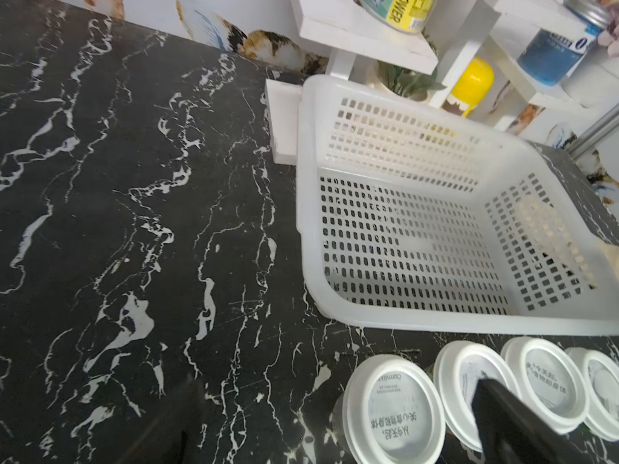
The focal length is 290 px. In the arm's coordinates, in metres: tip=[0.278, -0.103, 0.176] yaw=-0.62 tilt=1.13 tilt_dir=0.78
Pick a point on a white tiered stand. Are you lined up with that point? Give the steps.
White tiered stand: at (334, 22)
Where the gripper would land if lowered vertically: (265, 429)
Gap right in the picture ≈ -0.006 m, ignoring height (the point only appears right of the landing spot because of the viewpoint)
Gap up in the picture ≈ 0.284 m
Picture right, in the arm's axes = (cos(yaw), sin(yaw)) = (cos(-0.62), sin(-0.62)) = (0.814, -0.581)
Picture up, in the arm's axes = (-sin(yaw), cos(yaw)) = (0.581, 0.814)
Move = gap right × picture right + gap up × picture up = -0.006 × (0.814, -0.581) + 0.284 × (0.581, 0.814) = (0.160, 0.235) m
New position = tip + move = (0.278, -0.103) + (0.160, 0.235) = (0.438, 0.132) m
Distance to move = √(0.160² + 0.235²) = 0.284 m
Lined up (within 0.02 m)? 0.284 ≥ 0.02, so no
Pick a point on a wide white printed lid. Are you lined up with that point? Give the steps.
Wide white printed lid: at (390, 404)
Where the gripper would land if lowered vertically: (265, 429)
Gap right in the picture ≈ 0.075 m
Gap up in the picture ≈ 0.012 m
Picture right, in the arm's axes = (cos(yaw), sin(yaw)) = (cos(-0.62), sin(-0.62)) = (0.814, -0.581)
Picture up, in the arm's axes = (-sin(yaw), cos(yaw)) = (0.581, 0.814)
Move = gap right × picture right + gap up × picture up = 0.075 × (0.814, -0.581) + 0.012 × (0.581, 0.814) = (0.068, -0.034) m
New position = tip + move = (0.278, -0.103) + (0.068, -0.034) = (0.346, -0.137) m
Distance to move = √(0.068² + (-0.034)²) = 0.076 m
Lined up (within 0.02 m)? 0.076 ≥ 0.02, so no
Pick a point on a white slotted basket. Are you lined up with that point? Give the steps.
White slotted basket: at (448, 239)
Where the gripper would land if lowered vertically: (265, 429)
Gap right in the picture ≈ 0.216 m
Gap up in the picture ≈ 0.212 m
Picture right, in the arm's axes = (cos(yaw), sin(yaw)) = (cos(-0.62), sin(-0.62)) = (0.814, -0.581)
Picture up, in the arm's axes = (-sin(yaw), cos(yaw)) = (0.581, 0.814)
Move = gap right × picture right + gap up × picture up = 0.216 × (0.814, -0.581) + 0.212 × (0.581, 0.814) = (0.299, 0.047) m
New position = tip + move = (0.278, -0.103) + (0.299, 0.047) = (0.577, -0.056) m
Distance to move = √(0.299² + 0.047²) = 0.303 m
Lined up (within 0.02 m)? 0.303 ≥ 0.02, so no
